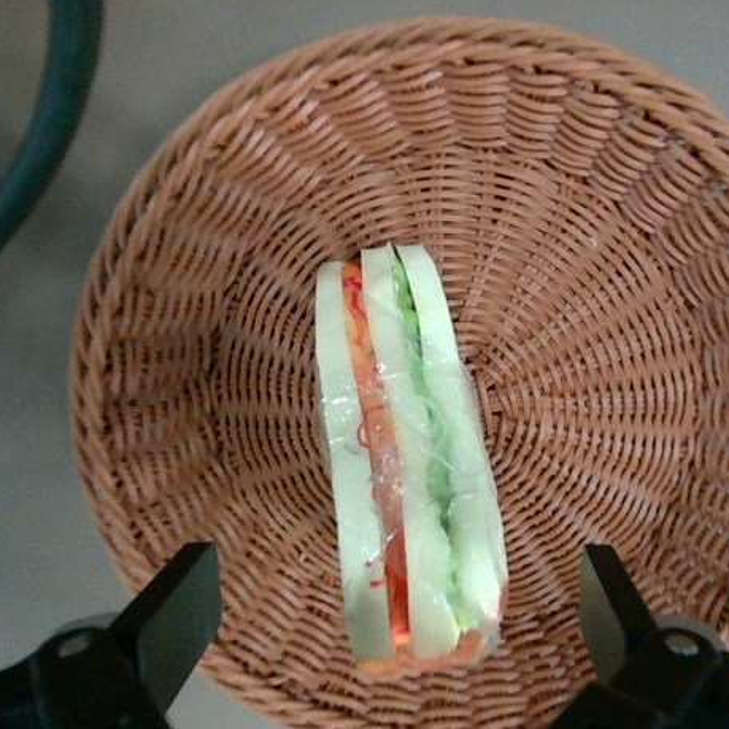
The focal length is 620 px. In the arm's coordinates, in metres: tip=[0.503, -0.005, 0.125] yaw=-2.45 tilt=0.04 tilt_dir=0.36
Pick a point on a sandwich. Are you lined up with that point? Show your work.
Sandwich: at (408, 467)
Going straight down, the gripper lands at: (410, 527)
Offset right in the picture ≈ -0.001 m
Offset up in the picture ≈ 0.014 m
Picture right, in the arm's axes = (cos(yaw), sin(yaw)) = (cos(-2.45), sin(-2.45)) = (-0.770, -0.638)
Picture up, in the arm's axes = (-sin(yaw), cos(yaw)) = (0.638, -0.770)
Move = offset right · picture right + offset up · picture up = -0.001 · (-0.770, -0.638) + 0.014 · (0.638, -0.770) = (0.010, -0.010) m
New position = tip + move = (0.503, -0.005) + (0.010, -0.010) = (0.513, -0.015) m
Length of the move = √(0.010² + (-0.010)²) = 0.014 m
Lined up (within 0.02 m)? 0.014 < 0.02, so yes
